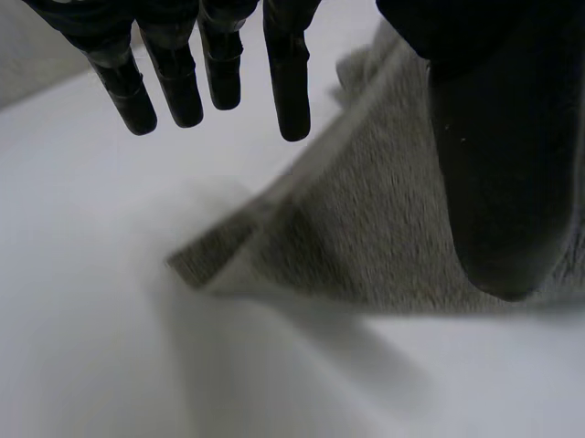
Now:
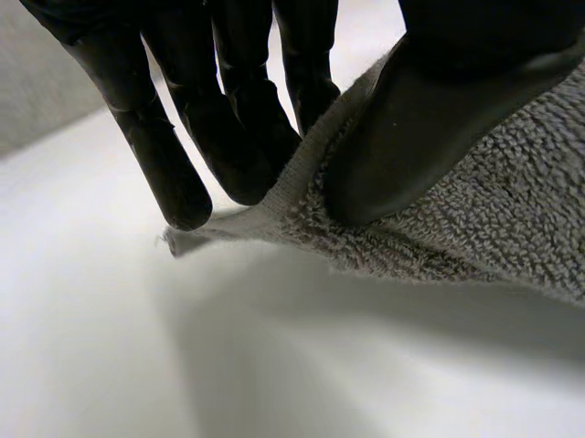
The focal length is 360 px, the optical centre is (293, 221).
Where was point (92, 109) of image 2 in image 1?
[52, 79]
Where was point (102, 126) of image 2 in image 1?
[63, 97]
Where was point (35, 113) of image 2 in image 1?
out of view
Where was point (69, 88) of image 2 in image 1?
[26, 56]
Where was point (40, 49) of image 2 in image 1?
out of view
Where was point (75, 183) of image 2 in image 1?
[34, 153]
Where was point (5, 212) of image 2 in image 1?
out of view
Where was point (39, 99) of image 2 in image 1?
out of view
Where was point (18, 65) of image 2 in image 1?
out of view
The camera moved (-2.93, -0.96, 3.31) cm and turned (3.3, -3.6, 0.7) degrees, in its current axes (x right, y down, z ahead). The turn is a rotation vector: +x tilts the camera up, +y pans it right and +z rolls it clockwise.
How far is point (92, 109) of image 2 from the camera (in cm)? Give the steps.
Same point in image 1: (52, 79)
Lens distortion: small
Without the rotation = (52, 79) rotated by (-3.3, 3.6, -0.7) degrees = (86, 110)
Shift in x = 86 - 92 = -6 px, too small to triangulate
Estimated depth ≈ 54.6 cm
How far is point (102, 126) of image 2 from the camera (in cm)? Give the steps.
Same point in image 1: (63, 97)
Lens distortion: small
Without the rotation = (63, 97) rotated by (-3.3, 3.6, -0.7) degrees = (96, 126)
Shift in x = 96 - 102 = -6 px, too small to triangulate
Estimated depth ≈ 50.7 cm
